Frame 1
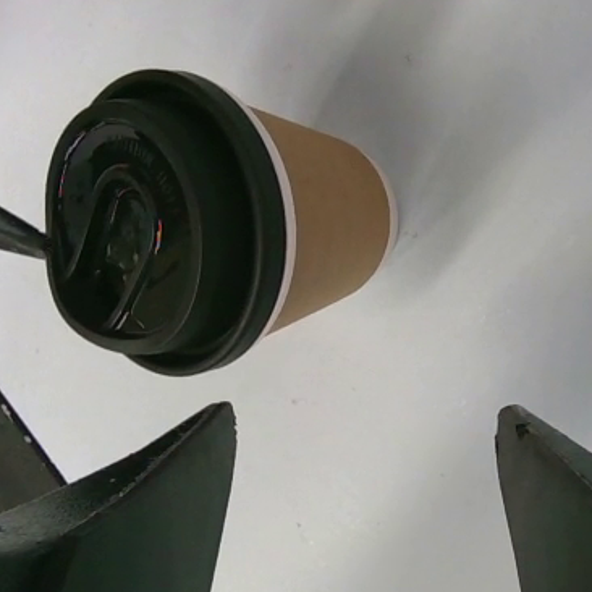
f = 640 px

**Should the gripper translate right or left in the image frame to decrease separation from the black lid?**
Left.

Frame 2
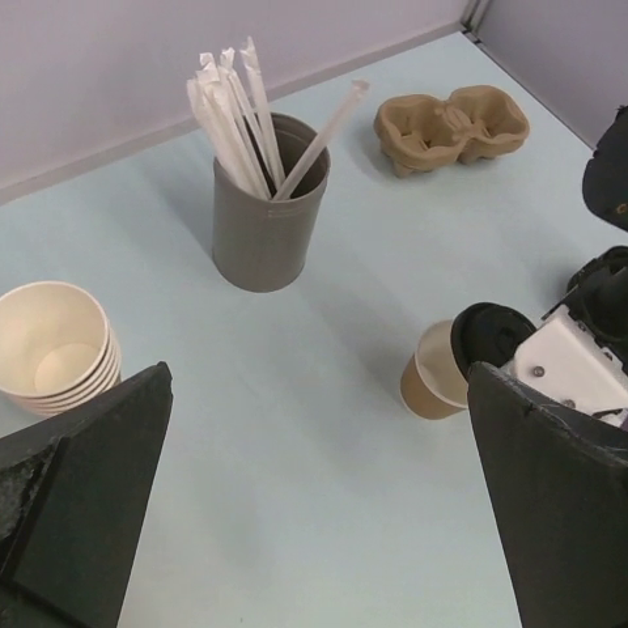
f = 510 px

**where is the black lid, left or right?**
Right.

